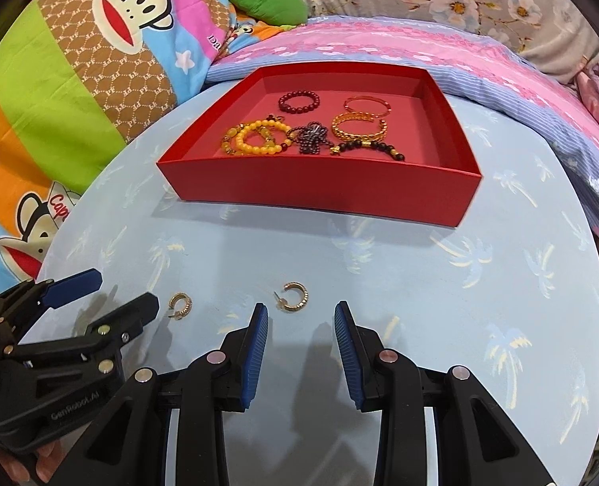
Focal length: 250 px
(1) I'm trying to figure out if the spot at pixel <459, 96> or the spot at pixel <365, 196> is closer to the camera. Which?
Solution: The spot at pixel <365, 196>.
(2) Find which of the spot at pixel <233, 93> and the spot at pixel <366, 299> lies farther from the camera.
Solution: The spot at pixel <233, 93>.
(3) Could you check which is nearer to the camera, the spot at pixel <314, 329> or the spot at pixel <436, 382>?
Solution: The spot at pixel <436, 382>.
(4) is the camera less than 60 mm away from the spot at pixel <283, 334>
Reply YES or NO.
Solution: NO.
